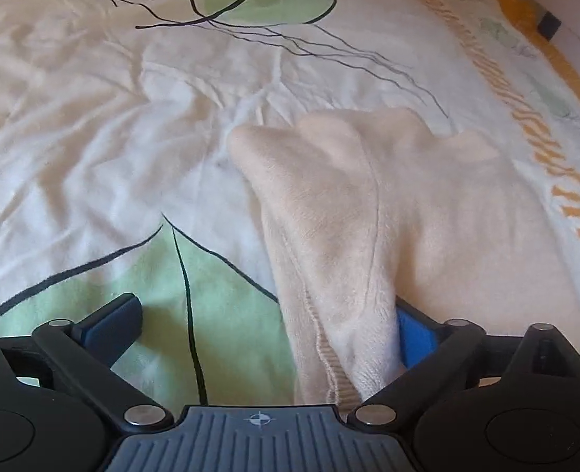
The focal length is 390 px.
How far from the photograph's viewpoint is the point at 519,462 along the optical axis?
44 millimetres

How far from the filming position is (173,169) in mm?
181

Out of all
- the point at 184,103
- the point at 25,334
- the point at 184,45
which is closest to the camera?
the point at 25,334

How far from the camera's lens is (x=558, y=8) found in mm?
817

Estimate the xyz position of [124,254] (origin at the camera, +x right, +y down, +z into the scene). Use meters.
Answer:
(-0.065, 0.008, 0.145)

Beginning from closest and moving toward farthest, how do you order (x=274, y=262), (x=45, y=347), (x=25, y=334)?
(x=45, y=347), (x=25, y=334), (x=274, y=262)

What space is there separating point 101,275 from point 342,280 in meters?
0.09

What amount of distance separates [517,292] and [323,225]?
0.11 metres

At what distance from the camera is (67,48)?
206 millimetres

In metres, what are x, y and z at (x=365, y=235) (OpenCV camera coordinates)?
(0.028, 0.000, 0.143)

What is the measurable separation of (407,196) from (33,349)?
158 millimetres

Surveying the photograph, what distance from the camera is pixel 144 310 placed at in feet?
0.44

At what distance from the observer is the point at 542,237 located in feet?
0.64

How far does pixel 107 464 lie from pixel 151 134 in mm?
178

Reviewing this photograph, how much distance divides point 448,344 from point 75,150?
175 millimetres

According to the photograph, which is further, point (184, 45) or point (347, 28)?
point (347, 28)

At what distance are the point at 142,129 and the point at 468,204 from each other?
0.578ft

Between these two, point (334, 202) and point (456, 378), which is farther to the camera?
point (334, 202)

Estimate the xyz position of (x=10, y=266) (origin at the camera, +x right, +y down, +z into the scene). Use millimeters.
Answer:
(-105, 13, 120)

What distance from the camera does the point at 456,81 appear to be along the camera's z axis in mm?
409

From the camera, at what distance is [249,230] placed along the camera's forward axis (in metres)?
0.17

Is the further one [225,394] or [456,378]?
[225,394]

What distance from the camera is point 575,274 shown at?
261mm
